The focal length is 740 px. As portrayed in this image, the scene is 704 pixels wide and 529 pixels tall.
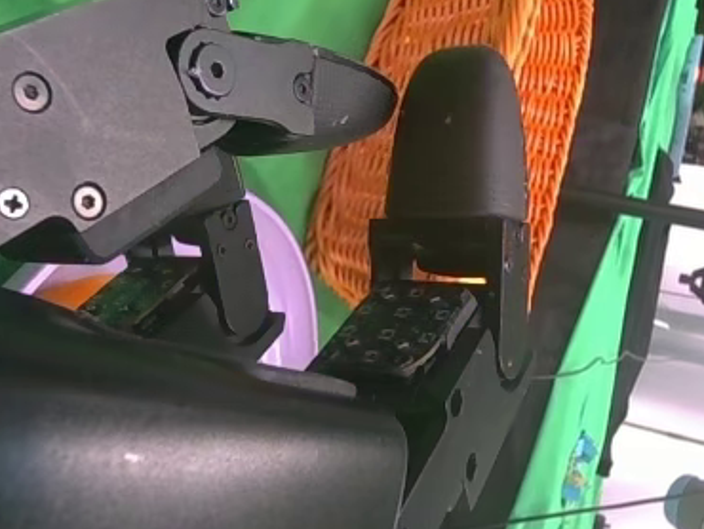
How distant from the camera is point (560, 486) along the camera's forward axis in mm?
900

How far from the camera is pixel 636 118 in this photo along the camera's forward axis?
95.1cm

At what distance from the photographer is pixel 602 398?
1047mm

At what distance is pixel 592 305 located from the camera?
914 mm

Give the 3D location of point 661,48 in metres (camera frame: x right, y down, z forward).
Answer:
(0.436, -0.305, 0.999)

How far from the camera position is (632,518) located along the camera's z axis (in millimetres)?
1891

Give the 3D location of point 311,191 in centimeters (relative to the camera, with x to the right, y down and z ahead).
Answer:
(-1.9, -3.5, 36.0)

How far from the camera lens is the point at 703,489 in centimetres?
143.6

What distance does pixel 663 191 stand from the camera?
127.0 cm

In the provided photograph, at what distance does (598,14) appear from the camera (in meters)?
1.005

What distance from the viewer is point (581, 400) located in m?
0.935

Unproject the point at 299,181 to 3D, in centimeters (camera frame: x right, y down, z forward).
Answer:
(-2.4, -3.9, 34.8)
